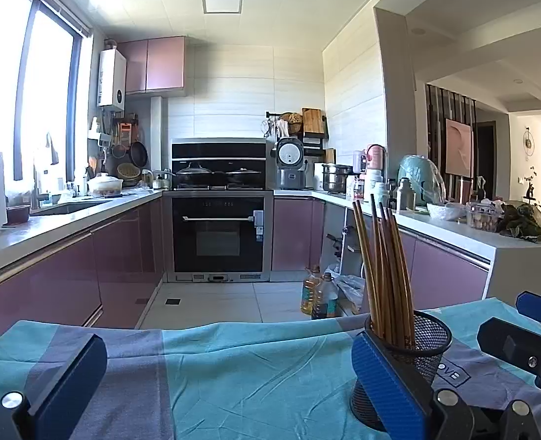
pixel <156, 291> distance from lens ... 2.15 meters
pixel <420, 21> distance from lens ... 1.94 meters
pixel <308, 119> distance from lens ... 2.93 meters
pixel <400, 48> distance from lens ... 1.76 meters
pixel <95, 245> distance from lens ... 1.02 meters
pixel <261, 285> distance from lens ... 2.49 meters
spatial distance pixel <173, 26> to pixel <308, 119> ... 1.56 meters
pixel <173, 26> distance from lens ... 2.17 meters
